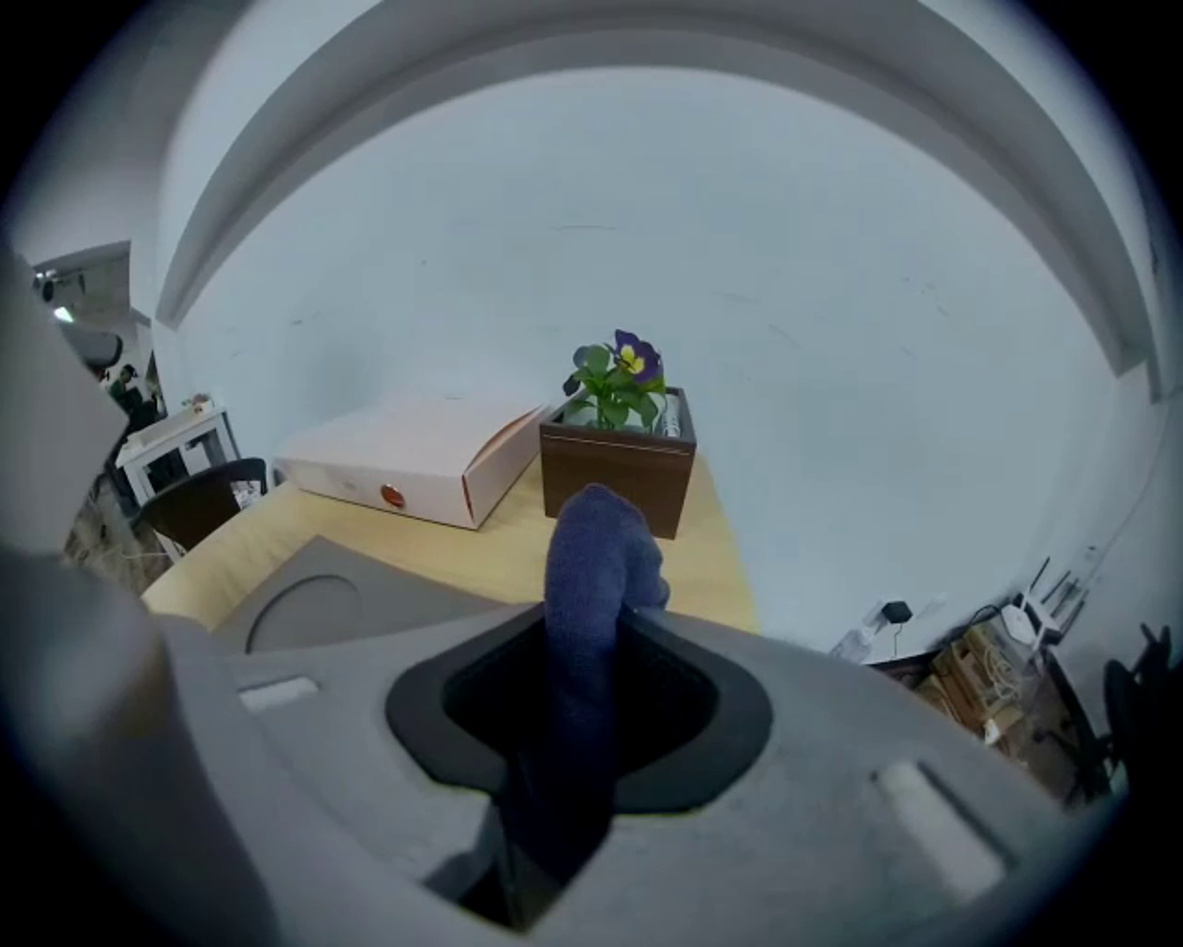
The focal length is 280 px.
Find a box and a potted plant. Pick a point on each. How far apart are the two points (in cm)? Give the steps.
Box: pixel (426, 459), depth: about 23.2 cm
Potted plant: pixel (621, 431), depth: about 21.7 cm
Difference in the image plane: about 17.5 cm
Depth difference = 23.2 - 21.7 = 1.5 cm
Total distance = sqrt(difference in the image plane^2 + depth difference^2) = sqrt(17.5^2 + 1.5^2) = 17.6 cm
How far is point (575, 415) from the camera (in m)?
0.241
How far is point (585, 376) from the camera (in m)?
0.239
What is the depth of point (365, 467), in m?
0.228
